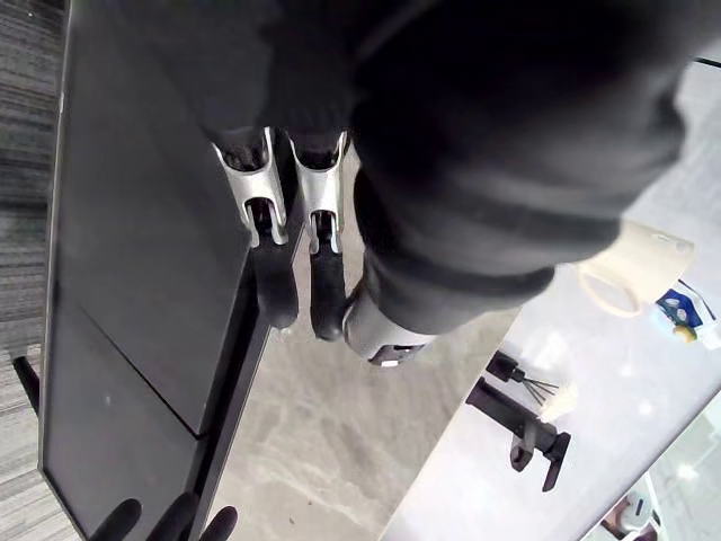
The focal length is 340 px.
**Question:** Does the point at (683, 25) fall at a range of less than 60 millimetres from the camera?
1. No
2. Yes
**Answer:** 2

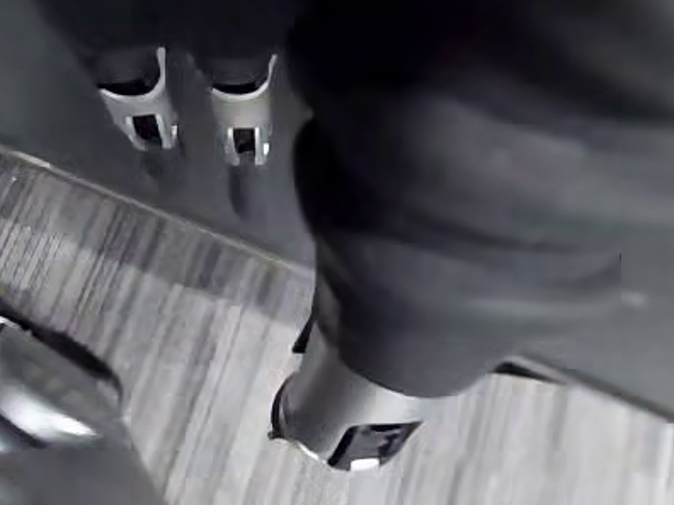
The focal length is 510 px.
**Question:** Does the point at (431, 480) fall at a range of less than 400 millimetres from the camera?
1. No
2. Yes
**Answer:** 1

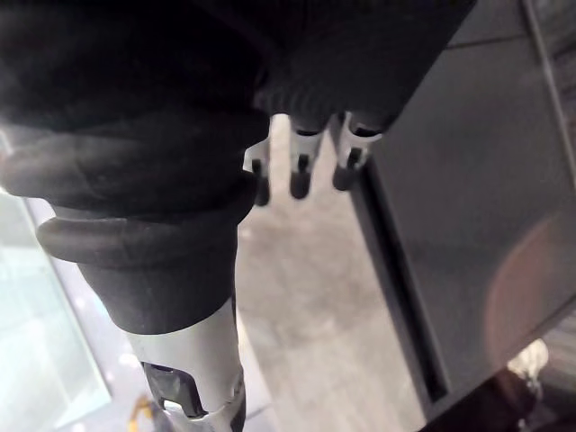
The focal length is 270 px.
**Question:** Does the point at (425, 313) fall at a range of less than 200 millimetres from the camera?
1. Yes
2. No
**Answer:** 2

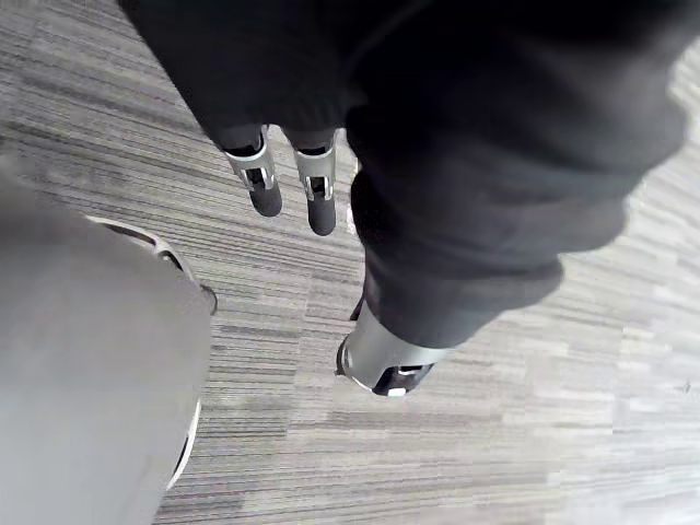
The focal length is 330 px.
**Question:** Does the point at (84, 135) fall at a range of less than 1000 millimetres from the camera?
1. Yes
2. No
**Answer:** 1

